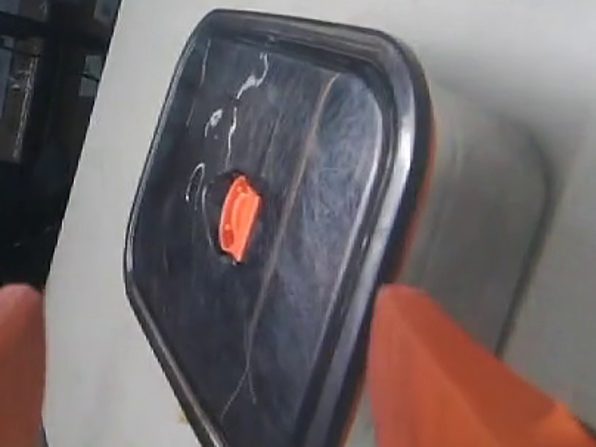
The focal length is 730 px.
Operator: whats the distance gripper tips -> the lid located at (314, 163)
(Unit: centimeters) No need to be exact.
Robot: About 12 cm.
